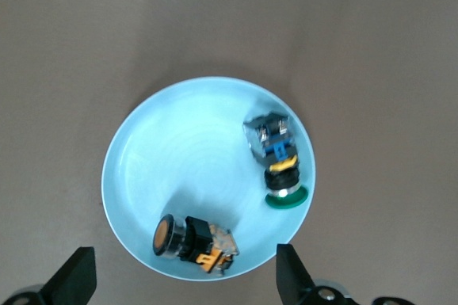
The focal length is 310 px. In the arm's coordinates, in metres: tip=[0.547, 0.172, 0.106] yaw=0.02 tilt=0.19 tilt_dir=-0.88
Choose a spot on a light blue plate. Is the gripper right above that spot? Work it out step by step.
Light blue plate: pixel (181, 160)
Going straight down, the gripper lands at: (179, 176)
Offset right in the image ≈ 0.002 m
Offset up in the image ≈ 0.015 m
Image right, in the arm's axes = (cos(yaw), sin(yaw)) = (cos(0.02), sin(0.02)) = (1.000, 0.020)
Image up, in the arm's axes = (-sin(yaw), cos(yaw)) = (-0.020, 1.000)
Move = offset right × image right + offset up × image up = 0.002 × (1.000, 0.020) + 0.015 × (-0.020, 1.000) = (0.002, 0.015) m
Goal = tip + move = (0.547, 0.172) + (0.002, 0.015) = (0.549, 0.187) m
Length of the move = √(0.002² + 0.015²) = 0.015 m
Lined up (within 0.02 m)? 0.015 < 0.02, so yes
